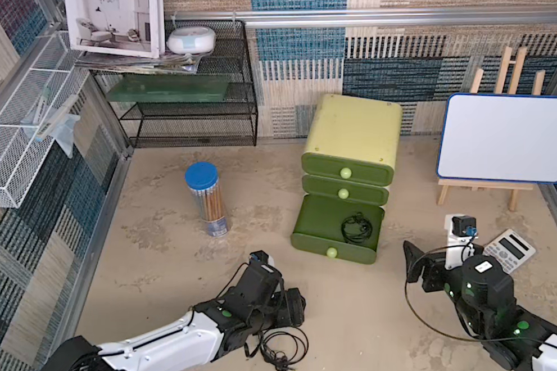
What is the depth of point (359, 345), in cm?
86.8
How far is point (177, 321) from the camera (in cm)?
59.1
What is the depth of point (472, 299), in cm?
62.8
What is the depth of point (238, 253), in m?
1.01
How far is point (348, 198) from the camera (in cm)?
96.8
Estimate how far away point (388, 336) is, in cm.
88.3
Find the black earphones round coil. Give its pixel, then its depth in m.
(355, 227), 1.033 m
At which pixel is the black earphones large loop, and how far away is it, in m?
(344, 224), 1.035 m
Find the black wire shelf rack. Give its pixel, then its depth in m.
(214, 105), 1.168 m
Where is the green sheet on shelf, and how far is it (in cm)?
(126, 90), 102.2 cm
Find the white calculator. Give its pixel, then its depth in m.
(512, 252), 0.983 m
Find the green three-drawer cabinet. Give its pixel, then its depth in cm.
(348, 158), 88.9 cm
